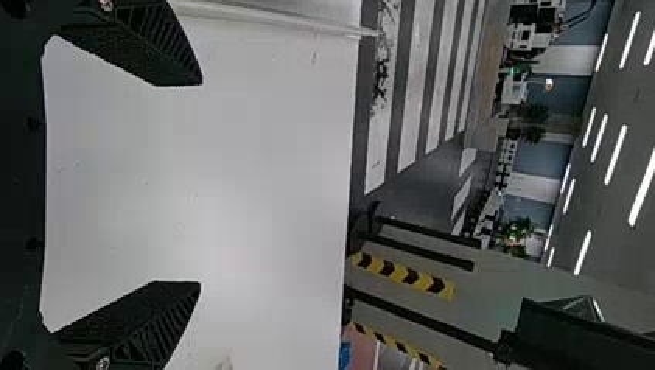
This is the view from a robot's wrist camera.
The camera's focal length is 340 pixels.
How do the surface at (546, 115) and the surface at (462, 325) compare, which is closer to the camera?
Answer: The surface at (462, 325).
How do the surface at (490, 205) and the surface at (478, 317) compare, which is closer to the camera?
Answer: The surface at (478, 317).
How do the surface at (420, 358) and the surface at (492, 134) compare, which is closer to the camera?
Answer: The surface at (420, 358).
